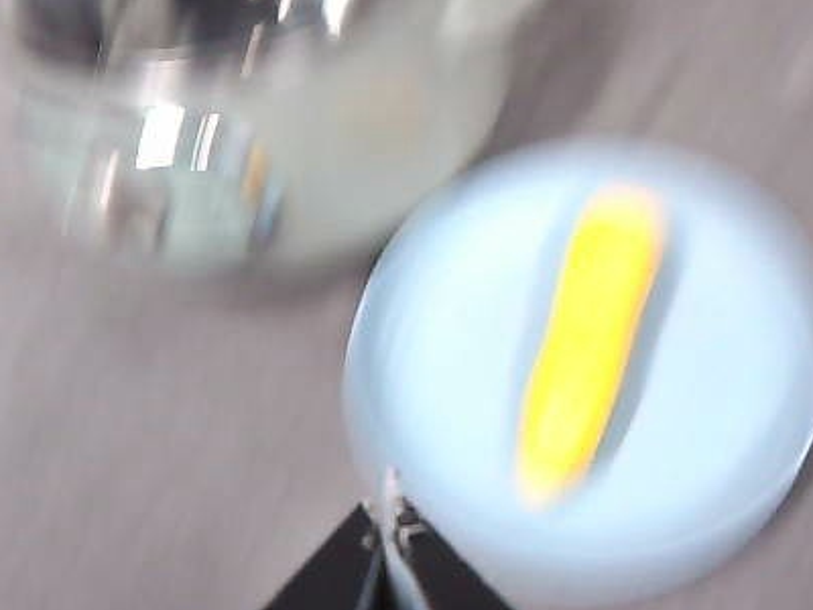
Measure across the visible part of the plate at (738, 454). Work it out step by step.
Physical size ≈ 20.4 cm
Edge pixels: (417, 213), (774, 511)
Size in pixels = √((774 - 417)² + (511 - 213)²) = 465 px
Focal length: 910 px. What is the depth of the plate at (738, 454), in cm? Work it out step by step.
Distance = focal length · physical size / size in pixels = 910 · 20.4 / 465 = 39.9 cm
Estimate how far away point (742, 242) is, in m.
0.412
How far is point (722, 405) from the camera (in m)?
0.386
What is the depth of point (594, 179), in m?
0.443
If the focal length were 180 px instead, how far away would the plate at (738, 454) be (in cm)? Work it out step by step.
Distance = focal length · physical size / size in pixels = 180 · 20.4 / 465 = 7.9 cm
